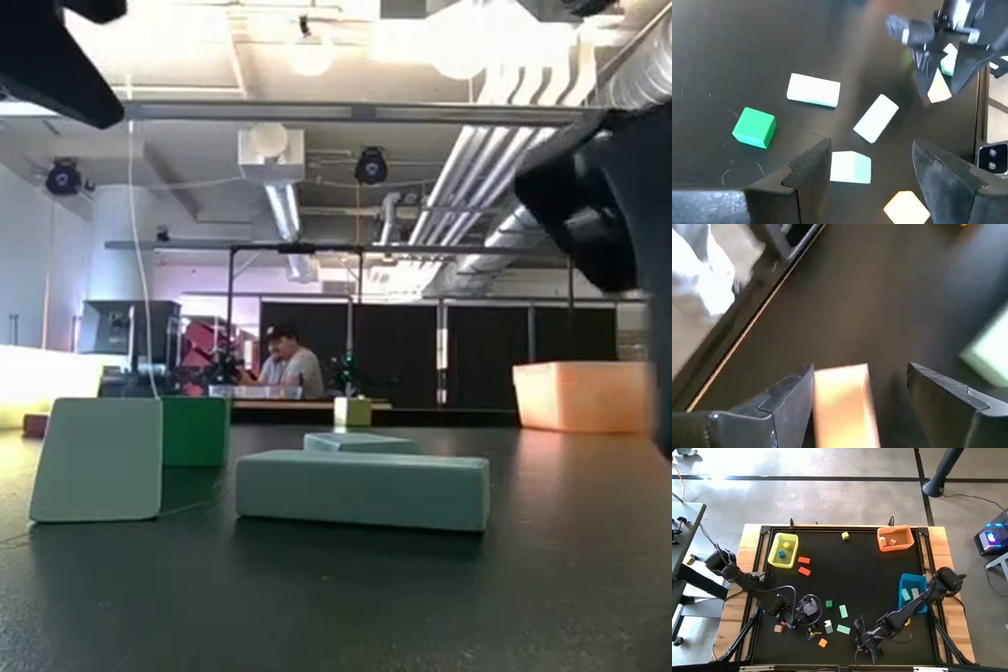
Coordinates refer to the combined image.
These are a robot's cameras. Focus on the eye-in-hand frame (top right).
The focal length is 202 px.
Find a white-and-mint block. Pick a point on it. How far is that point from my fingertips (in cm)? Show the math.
Where the fingertips would meet: pixel (874, 149), depth ≈ 11.0 cm
White-and-mint block: pixel (850, 168), depth ≈ 21.2 cm
Forward = object depth - fingertip depth = 21.2 - 11.0 = 10.2 cm
Right of the fingertips ≈ -1.6 cm
Down from the fingertips ≈ 3.8 cm
Total distance = √(forward² + right² + down²) = √(10.2² + (-1.6)² + 3.8²) = 11.0 cm
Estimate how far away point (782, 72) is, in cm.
25.6
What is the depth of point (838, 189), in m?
0.222
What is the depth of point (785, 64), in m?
0.262
